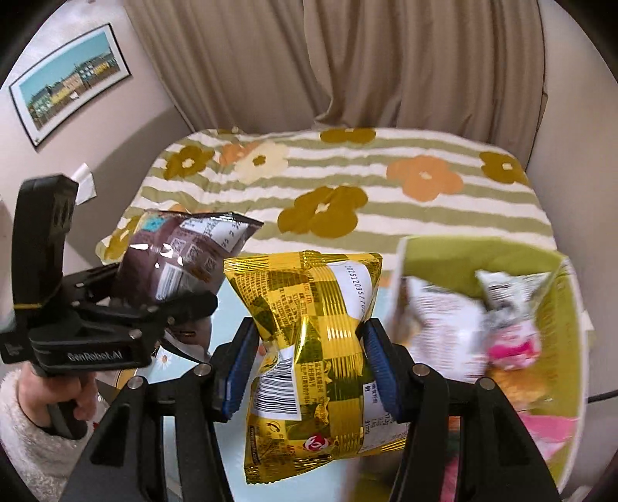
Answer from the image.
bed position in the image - x=444, y=220
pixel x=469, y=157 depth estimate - 77.1 cm
